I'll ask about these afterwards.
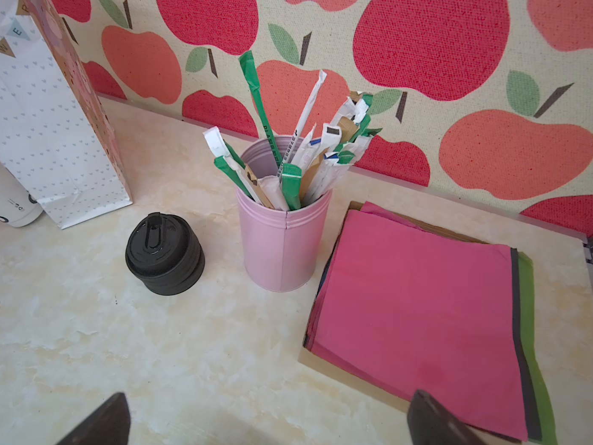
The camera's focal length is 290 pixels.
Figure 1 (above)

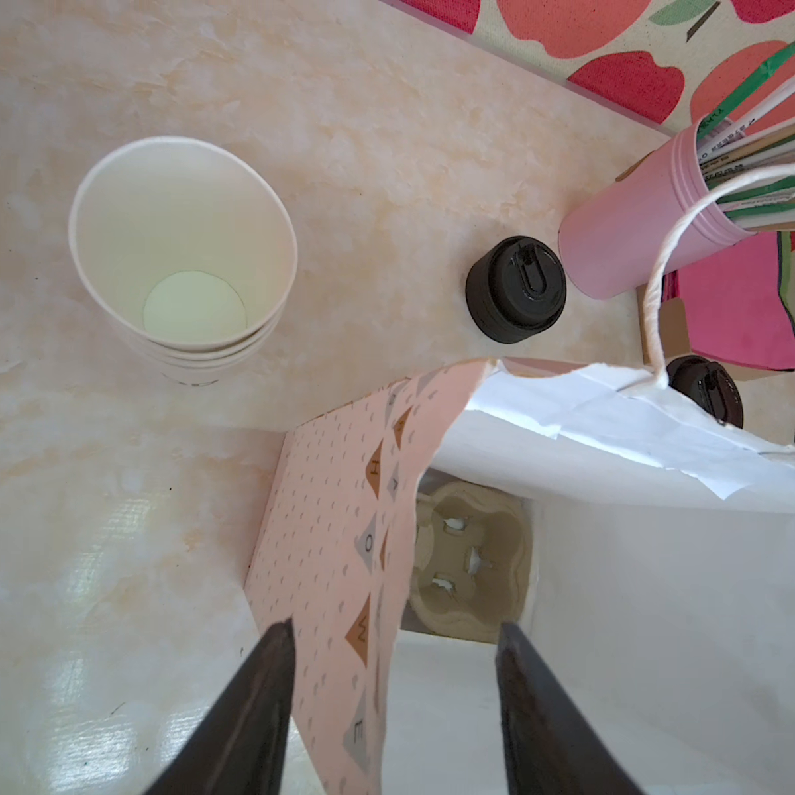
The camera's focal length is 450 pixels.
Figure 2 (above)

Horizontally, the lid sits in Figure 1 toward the left.
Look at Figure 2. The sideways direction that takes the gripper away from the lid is left.
